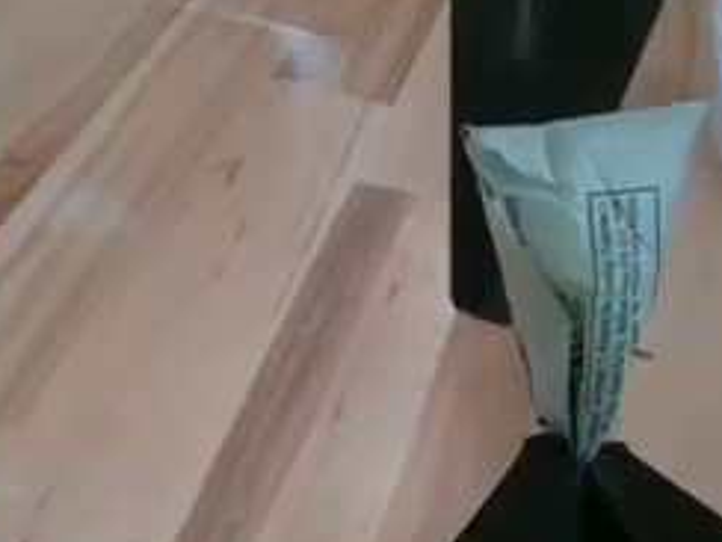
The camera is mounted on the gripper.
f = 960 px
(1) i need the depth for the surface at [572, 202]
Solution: roughly 9.5 centimetres
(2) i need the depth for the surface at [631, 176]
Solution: roughly 9.5 centimetres
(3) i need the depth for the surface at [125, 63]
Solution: roughly 34.1 centimetres
